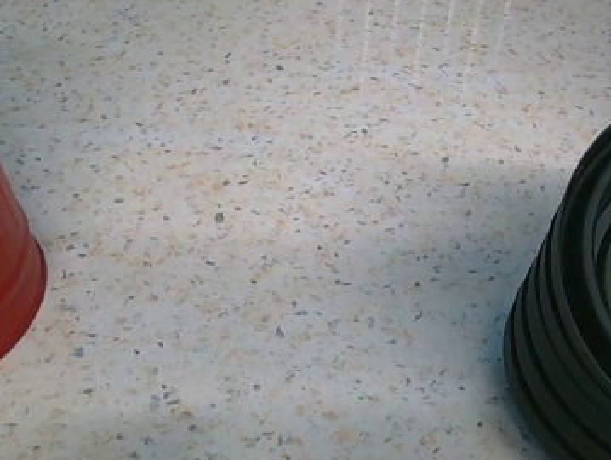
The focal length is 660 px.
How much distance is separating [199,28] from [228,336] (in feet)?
0.641

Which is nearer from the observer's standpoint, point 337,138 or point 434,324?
point 434,324

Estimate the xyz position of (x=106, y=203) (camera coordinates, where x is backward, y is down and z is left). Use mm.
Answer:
(-254, -9, 72)

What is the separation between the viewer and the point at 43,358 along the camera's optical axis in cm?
20.3

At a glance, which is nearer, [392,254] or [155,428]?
[155,428]

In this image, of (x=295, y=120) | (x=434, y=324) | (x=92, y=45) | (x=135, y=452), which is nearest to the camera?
(x=135, y=452)

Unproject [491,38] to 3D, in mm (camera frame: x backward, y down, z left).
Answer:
(-348, -100, -98)

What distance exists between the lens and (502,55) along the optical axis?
335mm

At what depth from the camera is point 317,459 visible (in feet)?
0.581

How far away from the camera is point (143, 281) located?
0.739 feet

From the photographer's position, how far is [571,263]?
140mm

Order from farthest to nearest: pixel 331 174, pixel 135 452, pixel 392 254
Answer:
1. pixel 331 174
2. pixel 392 254
3. pixel 135 452

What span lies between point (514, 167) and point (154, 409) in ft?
0.560

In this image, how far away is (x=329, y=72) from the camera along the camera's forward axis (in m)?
0.320

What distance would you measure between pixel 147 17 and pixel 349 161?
150mm

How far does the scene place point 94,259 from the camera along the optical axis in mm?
233

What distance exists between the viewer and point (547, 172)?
26.7 cm

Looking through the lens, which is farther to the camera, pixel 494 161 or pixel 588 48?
pixel 588 48

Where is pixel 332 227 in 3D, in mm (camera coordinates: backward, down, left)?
(-243, -1, -10)

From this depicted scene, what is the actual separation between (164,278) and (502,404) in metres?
0.117

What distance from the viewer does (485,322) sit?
8.29 inches

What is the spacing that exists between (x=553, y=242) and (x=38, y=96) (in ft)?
0.785

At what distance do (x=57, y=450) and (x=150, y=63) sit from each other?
197mm
